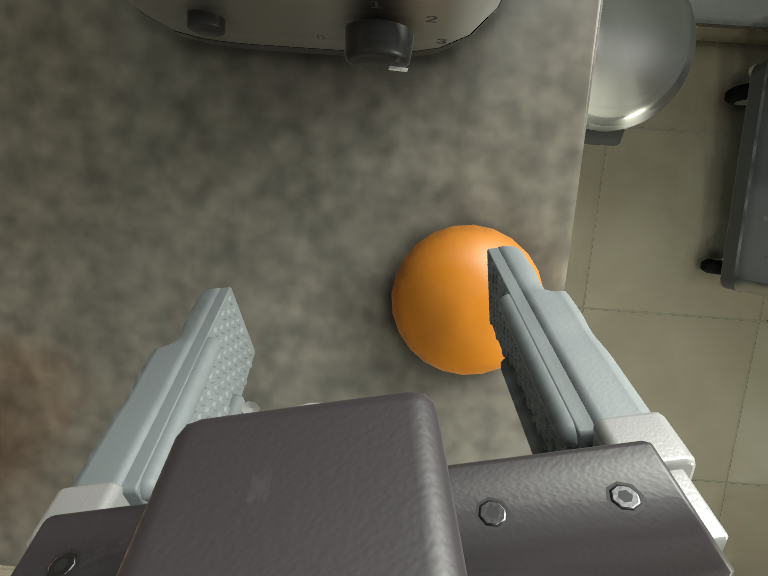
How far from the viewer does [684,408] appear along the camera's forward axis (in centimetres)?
116.4

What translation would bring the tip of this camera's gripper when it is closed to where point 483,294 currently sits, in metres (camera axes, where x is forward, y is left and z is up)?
(0.025, -0.045, 0.002)

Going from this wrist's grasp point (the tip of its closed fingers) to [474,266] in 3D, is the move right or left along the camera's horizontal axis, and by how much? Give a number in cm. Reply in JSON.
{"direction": "right", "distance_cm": 4.2}

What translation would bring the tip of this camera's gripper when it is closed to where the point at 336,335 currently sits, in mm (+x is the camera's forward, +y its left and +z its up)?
(61, 16, -17)

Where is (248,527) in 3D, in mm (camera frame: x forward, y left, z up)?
(43, 13, -22)

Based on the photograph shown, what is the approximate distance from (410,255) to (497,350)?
54 mm

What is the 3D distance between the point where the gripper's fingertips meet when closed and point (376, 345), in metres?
0.065

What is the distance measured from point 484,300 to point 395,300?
41 millimetres

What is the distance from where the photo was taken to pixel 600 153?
1074 millimetres

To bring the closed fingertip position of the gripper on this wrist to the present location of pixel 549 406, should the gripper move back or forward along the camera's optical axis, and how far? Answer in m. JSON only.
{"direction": "back", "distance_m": 0.065}

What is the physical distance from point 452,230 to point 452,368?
0.059m

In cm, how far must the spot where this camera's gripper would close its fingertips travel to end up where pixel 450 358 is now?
5.5

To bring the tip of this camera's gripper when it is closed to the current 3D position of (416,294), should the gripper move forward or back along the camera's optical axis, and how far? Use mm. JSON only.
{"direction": "forward", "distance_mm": 34}

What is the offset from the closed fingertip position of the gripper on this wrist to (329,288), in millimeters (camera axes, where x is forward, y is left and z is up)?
(57, 18, 5)

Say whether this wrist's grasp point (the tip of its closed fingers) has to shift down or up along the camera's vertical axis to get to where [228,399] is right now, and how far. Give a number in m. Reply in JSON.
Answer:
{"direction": "down", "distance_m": 0.027}

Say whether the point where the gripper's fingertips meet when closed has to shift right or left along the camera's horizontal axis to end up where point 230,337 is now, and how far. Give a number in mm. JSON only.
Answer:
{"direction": "left", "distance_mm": 41}

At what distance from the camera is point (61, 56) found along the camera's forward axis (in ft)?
0.663

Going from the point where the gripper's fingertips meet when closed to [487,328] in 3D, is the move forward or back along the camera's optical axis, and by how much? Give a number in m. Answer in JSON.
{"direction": "forward", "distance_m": 0.026}

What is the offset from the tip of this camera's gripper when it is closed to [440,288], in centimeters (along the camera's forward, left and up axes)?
(2.8, -2.9, 0.5)

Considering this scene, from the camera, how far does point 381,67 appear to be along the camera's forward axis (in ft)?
0.550
